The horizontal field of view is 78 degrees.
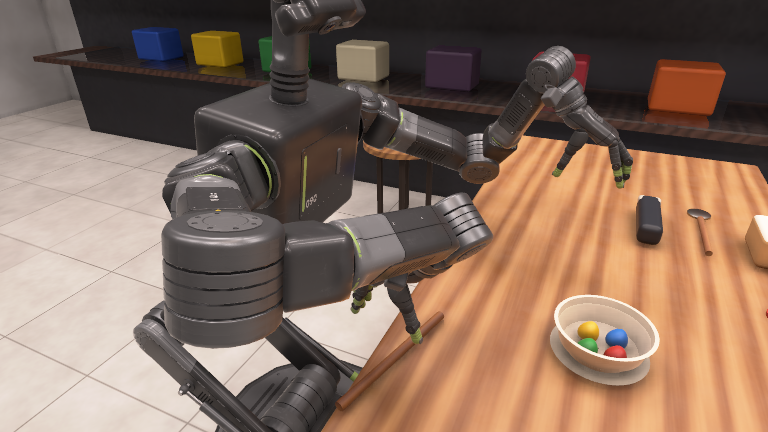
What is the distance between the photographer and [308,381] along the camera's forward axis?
1.268 meters

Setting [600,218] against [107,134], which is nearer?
[600,218]

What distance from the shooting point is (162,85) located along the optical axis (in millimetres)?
3657

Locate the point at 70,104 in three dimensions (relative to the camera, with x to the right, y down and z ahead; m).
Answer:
(-3.341, -1.188, 5.058)

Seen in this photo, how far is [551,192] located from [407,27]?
221.7 cm

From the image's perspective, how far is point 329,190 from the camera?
0.914m

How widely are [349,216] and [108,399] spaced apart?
60.15 inches

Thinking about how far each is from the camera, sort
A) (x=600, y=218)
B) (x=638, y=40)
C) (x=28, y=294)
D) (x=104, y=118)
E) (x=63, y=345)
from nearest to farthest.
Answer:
1. (x=600, y=218)
2. (x=63, y=345)
3. (x=28, y=294)
4. (x=638, y=40)
5. (x=104, y=118)

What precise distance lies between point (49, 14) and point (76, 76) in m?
1.362

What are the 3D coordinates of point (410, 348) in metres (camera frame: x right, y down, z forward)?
(0.044, 0.221, 0.793)

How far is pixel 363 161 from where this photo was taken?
318.2 cm

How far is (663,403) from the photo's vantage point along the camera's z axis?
0.698m

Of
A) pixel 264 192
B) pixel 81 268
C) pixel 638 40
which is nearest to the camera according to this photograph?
pixel 264 192

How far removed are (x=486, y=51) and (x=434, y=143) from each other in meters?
2.207

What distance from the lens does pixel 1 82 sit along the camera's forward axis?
15.034 feet

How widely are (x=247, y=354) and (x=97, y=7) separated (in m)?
3.975

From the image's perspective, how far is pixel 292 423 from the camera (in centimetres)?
116.5

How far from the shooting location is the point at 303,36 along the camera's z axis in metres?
0.756

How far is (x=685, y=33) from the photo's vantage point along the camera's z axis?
254.5 centimetres

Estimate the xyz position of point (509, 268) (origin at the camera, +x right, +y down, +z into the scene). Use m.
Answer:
(0.265, 0.111, 1.001)

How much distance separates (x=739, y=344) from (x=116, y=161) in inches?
154.41

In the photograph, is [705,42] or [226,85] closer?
[705,42]

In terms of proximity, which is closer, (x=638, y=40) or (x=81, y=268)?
(x=81, y=268)
